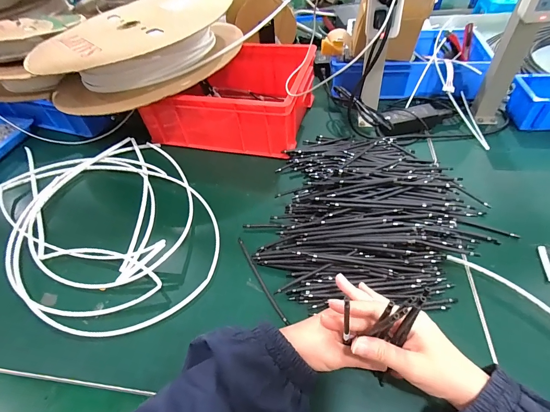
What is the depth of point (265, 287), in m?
0.45
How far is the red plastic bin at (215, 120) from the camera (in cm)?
69.2
